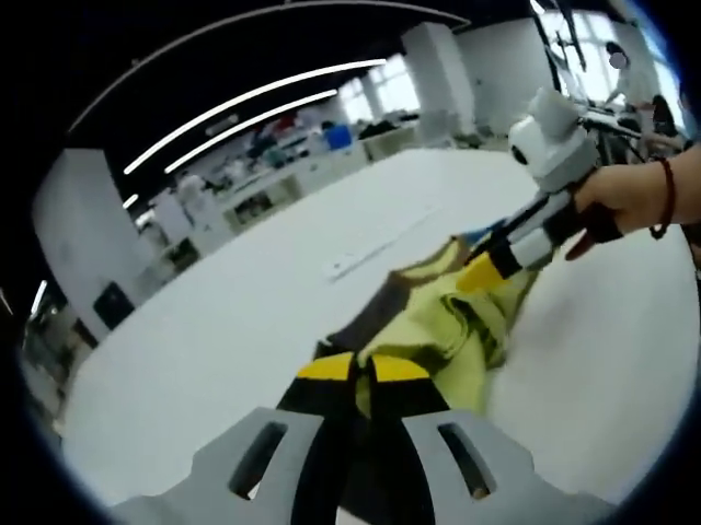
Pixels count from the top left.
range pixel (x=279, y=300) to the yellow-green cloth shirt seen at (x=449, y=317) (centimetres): 29.5
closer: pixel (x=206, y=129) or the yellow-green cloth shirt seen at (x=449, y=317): yellow-green cloth shirt seen at (x=449, y=317)
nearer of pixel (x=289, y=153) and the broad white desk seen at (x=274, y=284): broad white desk seen at (x=274, y=284)
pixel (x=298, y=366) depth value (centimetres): 25.3
